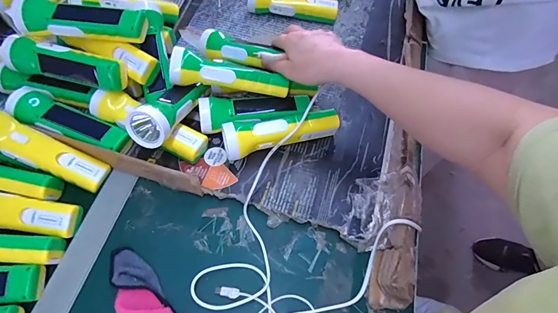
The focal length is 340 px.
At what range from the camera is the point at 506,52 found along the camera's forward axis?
560 millimetres

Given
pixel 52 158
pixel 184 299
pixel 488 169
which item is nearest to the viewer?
pixel 488 169

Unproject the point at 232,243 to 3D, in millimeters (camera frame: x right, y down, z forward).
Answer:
(-61, 114, 445)

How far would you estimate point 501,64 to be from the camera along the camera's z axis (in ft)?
1.878

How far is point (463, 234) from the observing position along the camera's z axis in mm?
1209

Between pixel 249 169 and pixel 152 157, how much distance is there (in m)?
0.142

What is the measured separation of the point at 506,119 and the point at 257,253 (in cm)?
31.5

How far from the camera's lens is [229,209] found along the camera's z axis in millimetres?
467

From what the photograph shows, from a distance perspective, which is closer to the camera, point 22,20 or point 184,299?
point 184,299

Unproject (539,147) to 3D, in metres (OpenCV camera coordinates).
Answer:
(0.217, -0.007, 0.283)

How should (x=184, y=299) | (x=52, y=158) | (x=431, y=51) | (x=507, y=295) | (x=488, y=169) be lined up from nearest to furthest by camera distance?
(x=507, y=295), (x=488, y=169), (x=184, y=299), (x=52, y=158), (x=431, y=51)

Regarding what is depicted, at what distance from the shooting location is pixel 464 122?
350 mm

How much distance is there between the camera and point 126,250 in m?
0.431

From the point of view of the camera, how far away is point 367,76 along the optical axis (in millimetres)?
423

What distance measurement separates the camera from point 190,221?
0.457 m

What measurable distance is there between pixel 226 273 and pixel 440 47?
53.2 centimetres

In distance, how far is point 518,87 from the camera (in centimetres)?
156.6

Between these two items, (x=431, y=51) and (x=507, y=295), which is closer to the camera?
(x=507, y=295)

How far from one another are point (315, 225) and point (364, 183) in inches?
3.69

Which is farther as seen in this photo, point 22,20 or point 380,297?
point 22,20

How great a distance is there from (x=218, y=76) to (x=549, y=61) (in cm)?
55.1

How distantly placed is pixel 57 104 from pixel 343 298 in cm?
47.1

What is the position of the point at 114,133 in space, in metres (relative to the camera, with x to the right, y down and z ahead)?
(-0.230, -0.032, 0.478)
